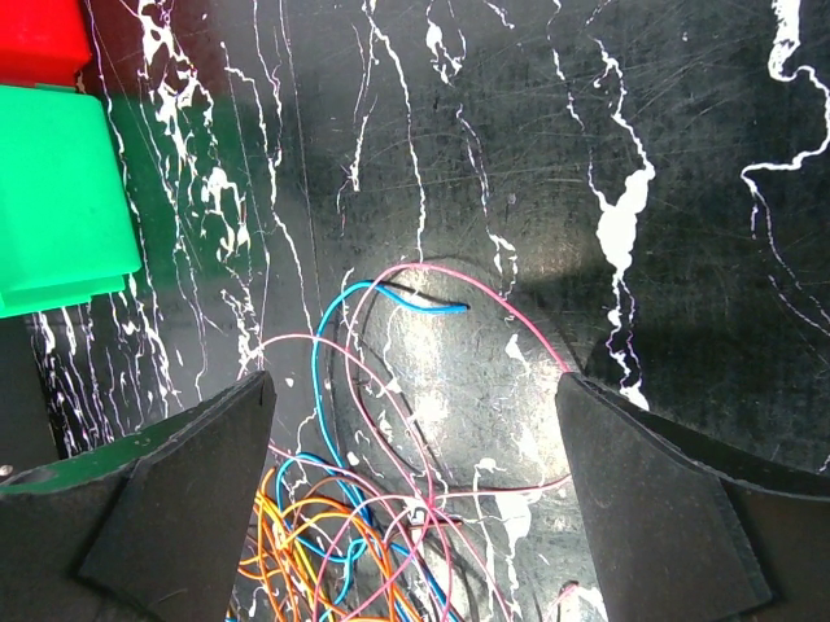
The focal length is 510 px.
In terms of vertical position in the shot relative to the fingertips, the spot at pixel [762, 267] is further up.
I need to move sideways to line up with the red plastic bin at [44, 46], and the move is 20 centimetres to the left.
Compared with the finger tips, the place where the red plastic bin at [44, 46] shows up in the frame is higher.
